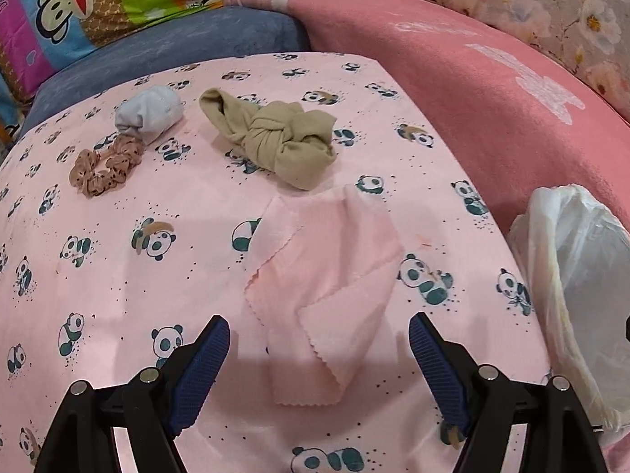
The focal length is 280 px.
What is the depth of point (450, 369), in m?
0.07
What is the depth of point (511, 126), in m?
0.27
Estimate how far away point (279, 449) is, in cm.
10.2
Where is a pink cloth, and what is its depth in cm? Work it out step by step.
Pixel: (327, 272)
Edge pixels: (249, 274), (382, 316)
Span in pixels = √((382 − 249)² + (316 − 274)²) = 139 px
True span ≈ 7.4 cm
Distance = focal length × true span / span in pixels = 280 × 7.4 / 139 = 14.9 cm
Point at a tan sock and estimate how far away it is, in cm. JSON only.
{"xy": [278, 141], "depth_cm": 16.6}
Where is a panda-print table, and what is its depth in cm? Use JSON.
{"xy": [88, 309], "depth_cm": 12.7}
